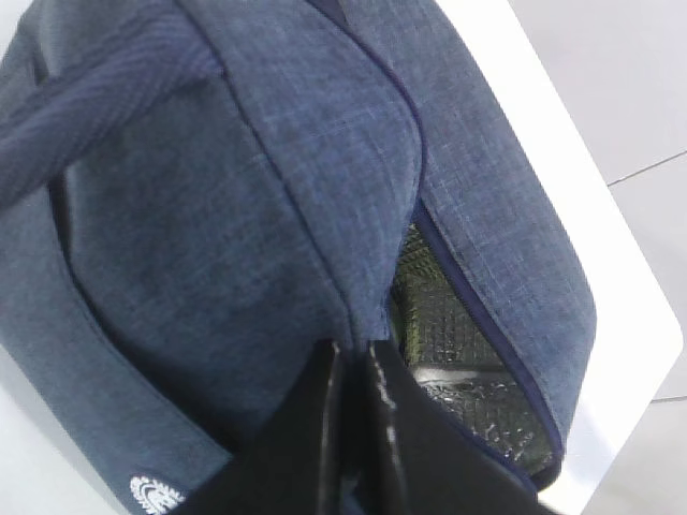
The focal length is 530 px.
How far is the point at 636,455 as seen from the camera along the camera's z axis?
3.489ft

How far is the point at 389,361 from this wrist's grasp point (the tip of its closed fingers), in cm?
2.0

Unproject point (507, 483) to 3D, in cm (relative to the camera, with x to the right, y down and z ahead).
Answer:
(2.0, 3.1, 6.7)

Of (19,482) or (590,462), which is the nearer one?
(19,482)

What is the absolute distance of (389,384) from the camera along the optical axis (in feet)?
0.312

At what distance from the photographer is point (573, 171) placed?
22.22 inches

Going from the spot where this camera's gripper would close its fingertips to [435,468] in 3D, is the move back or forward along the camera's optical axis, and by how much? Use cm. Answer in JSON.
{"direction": "back", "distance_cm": 5.0}

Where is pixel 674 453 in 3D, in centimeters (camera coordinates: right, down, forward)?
(62.7, 40.5, 100.7)

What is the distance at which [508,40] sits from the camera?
559mm

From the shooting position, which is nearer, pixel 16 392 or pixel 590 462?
pixel 16 392

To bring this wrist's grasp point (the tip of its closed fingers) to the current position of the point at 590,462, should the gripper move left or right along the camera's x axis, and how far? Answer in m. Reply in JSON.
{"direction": "right", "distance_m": 0.211}

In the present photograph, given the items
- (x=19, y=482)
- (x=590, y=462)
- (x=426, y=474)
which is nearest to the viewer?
(x=426, y=474)

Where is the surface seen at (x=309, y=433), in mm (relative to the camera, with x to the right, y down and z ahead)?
(-5, 29, 80)

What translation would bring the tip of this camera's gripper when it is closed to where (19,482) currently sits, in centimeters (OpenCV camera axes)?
(-14.7, 7.3, 11.7)

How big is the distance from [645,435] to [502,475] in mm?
1183

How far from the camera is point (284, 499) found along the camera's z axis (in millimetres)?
63

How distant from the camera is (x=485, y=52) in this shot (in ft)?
1.742

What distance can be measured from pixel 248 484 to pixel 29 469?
0.229m

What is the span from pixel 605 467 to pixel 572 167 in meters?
0.293

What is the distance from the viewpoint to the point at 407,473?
0.070m

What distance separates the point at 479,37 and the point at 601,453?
16.00 inches

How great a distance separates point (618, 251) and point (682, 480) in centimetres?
70.8

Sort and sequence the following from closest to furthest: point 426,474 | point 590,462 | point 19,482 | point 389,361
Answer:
point 426,474
point 389,361
point 19,482
point 590,462

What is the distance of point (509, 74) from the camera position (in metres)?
0.543

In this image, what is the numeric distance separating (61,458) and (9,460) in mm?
21

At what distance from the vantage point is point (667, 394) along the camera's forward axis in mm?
991

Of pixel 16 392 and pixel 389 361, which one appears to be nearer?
pixel 389 361
